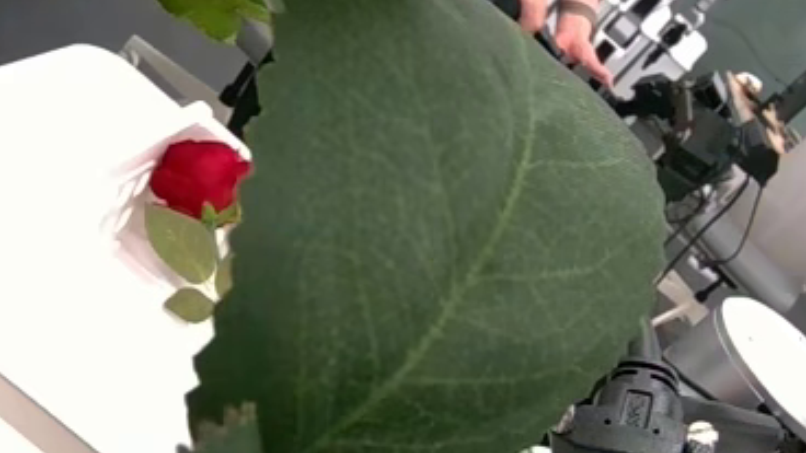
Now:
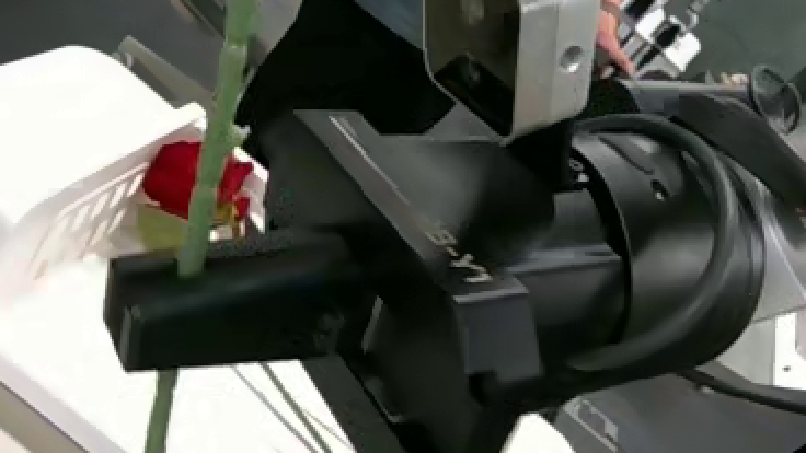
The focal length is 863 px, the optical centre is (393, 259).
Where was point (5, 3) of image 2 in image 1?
[12, 2]
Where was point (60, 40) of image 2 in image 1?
[66, 39]
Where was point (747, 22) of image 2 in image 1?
[754, 21]
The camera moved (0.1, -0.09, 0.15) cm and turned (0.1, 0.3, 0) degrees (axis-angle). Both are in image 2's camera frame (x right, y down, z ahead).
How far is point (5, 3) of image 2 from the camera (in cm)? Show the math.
Match in image 1: (12, 2)
Lens distortion: small
Without the rotation = (12, 2) rotated by (-0.1, -0.3, 0) degrees = (7, 3)
Disparity in x = 7 - 5 = 2 px, too small to triangulate
Estimated depth: about 224.2 cm
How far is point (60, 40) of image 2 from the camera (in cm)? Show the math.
Match in image 1: (66, 39)
Lens distortion: small
Without the rotation = (66, 39) rotated by (-0.1, -0.3, 0) degrees = (61, 40)
Disparity in x = 61 - 60 = 1 px, too small to triangulate
Estimated depth: about 227.7 cm
